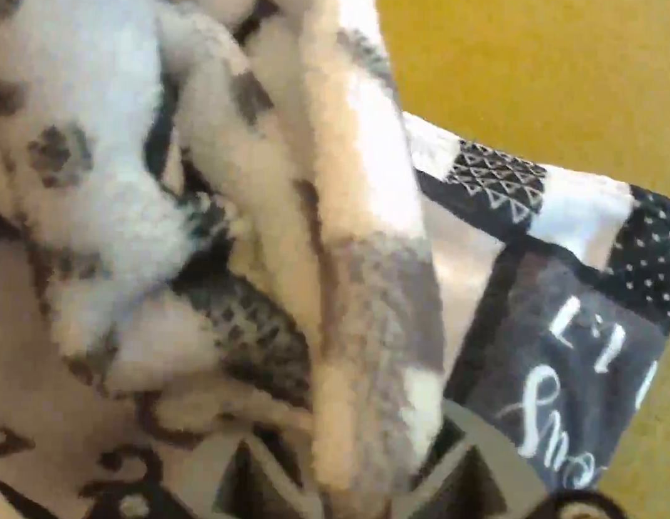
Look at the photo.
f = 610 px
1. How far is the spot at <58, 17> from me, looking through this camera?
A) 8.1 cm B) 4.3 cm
A
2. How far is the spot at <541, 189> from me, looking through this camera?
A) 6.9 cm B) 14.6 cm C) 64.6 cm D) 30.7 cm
D
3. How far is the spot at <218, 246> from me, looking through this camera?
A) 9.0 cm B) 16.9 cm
A
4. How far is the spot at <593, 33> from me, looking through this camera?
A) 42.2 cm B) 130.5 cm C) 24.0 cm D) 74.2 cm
A
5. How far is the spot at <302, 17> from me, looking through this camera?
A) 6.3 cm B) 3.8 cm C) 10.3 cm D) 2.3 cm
C
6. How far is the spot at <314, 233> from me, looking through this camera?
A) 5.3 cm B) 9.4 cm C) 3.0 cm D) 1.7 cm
B
